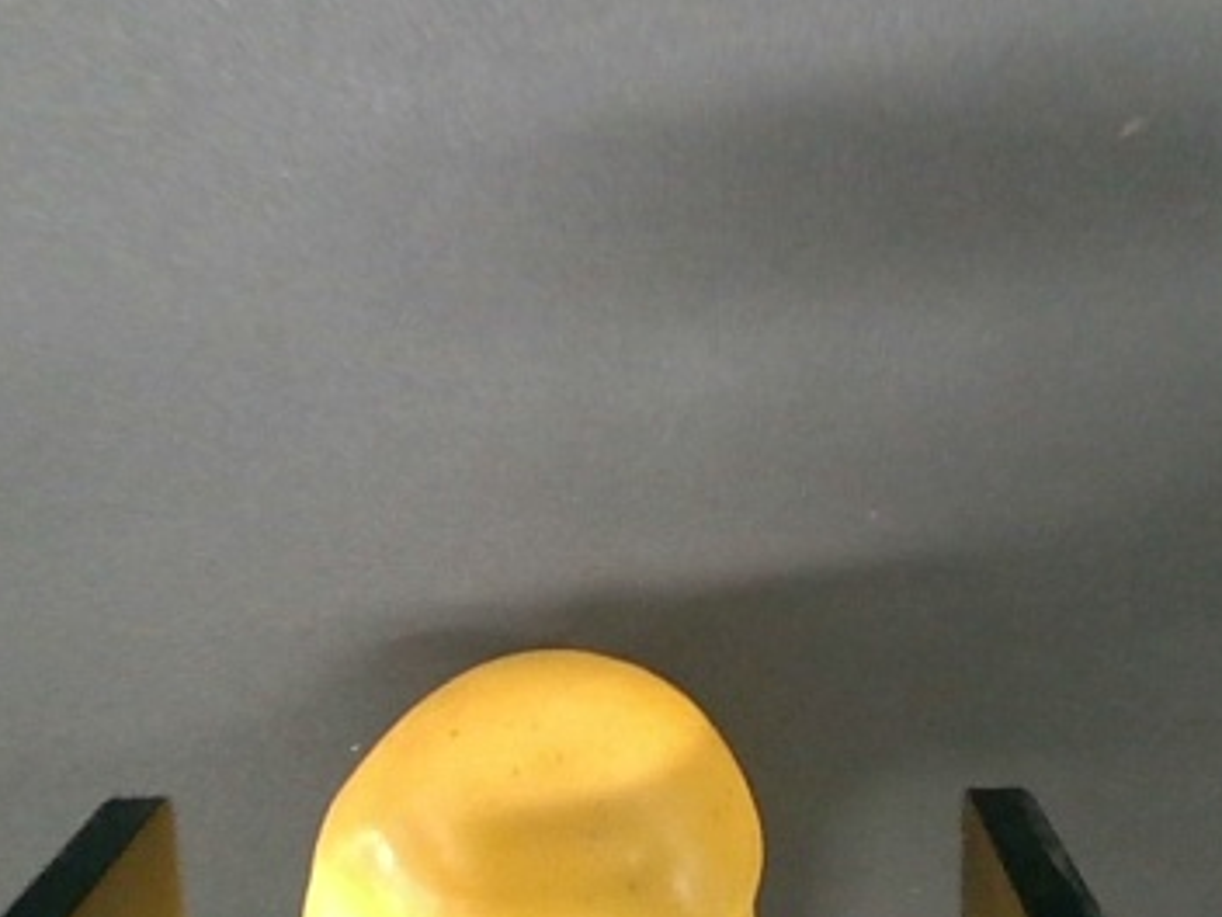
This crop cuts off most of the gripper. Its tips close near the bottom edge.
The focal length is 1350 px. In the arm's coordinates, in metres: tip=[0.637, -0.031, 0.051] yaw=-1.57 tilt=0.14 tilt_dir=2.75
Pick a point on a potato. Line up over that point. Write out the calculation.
Potato: at (543, 915)
Spot straight below the gripper: (583, 839)
Error right in the picture ≈ -0.005 m
Error up in the picture ≈ -0.008 m
Picture right, in the arm's axes = (cos(yaw), sin(yaw)) = (cos(-1.57), sin(-1.57)) = (0.001, -1.000)
Picture up, in the arm's axes = (-sin(yaw), cos(yaw)) = (1.000, 0.001)
Move = error right × picture right + error up × picture up = -0.005 × (0.001, -1.000) + (-0.008) × (1.000, 0.001) = (-0.008, 0.005) m
Target = tip + move = (0.637, -0.031) + (-0.008, 0.005) = (0.629, -0.026) m
Length of the move = √((-0.008)² + 0.005²) = 0.009 m
Lined up already (within 0.02 m)? 0.009 < 0.02, so yes
